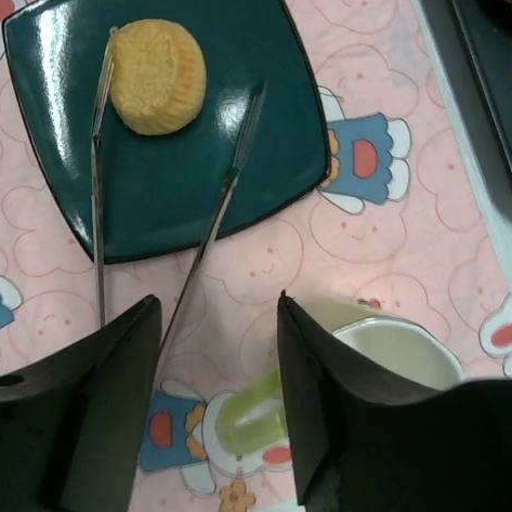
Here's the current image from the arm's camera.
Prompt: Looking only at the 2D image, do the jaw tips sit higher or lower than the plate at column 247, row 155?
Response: Lower

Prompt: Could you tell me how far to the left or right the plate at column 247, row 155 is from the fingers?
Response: Right by 0.012m

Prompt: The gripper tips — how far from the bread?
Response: Around 0.157m

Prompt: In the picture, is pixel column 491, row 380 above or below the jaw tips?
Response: Below

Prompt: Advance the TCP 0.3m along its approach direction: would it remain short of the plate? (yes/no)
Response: No

